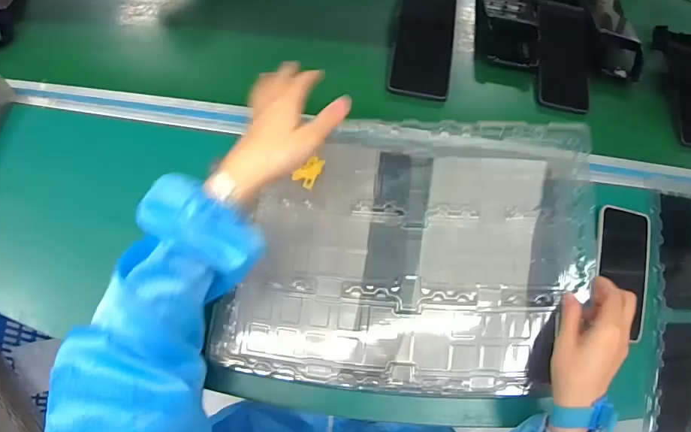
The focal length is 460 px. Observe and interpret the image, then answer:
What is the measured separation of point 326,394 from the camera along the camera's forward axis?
1.855 ft

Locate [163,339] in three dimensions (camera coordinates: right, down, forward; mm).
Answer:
(-147, 106, 351)

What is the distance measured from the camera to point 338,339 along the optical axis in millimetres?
439

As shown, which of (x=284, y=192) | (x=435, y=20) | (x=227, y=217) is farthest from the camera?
(x=435, y=20)

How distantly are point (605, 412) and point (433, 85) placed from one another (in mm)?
435

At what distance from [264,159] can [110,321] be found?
196 mm

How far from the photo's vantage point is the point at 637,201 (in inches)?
20.33

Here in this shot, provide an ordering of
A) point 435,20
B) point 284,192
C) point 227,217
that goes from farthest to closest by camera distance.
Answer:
point 435,20 > point 284,192 > point 227,217

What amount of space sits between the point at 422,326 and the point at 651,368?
0.983ft

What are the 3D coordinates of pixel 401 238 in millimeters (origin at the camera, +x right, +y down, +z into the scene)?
(59, 24, 484)

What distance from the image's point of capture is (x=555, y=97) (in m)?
0.569

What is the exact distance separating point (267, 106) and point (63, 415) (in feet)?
1.043

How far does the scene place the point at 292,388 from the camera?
0.561 metres

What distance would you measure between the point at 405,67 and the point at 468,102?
95 mm

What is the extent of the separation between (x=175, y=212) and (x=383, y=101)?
0.324 metres

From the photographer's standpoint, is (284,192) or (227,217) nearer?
(227,217)

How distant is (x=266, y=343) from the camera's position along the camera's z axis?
440 millimetres

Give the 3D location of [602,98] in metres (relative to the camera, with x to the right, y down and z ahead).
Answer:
(0.373, -0.154, 0.574)

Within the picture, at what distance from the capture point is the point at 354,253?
0.472 meters

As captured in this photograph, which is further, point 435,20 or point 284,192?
point 435,20

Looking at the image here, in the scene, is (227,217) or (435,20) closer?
(227,217)

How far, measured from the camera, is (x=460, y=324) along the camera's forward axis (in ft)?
1.423

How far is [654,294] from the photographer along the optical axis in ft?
1.543
